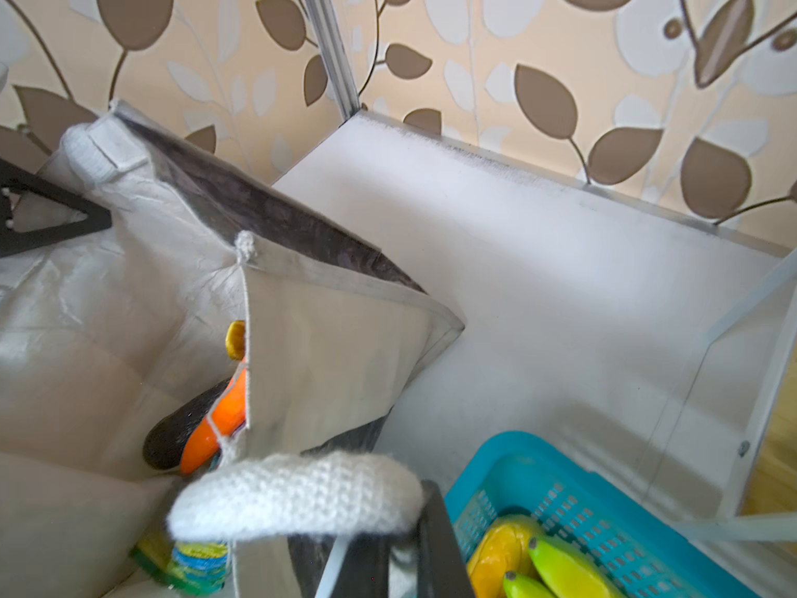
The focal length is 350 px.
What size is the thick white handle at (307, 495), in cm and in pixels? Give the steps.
True size ≈ 5.7 cm
Edges: (174, 501), (423, 490)
Size in pixels = √((423 - 174)² + (501 - 490)²) = 249 px
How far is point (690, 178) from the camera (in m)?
0.433
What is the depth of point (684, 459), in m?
0.311
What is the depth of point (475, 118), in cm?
58.2
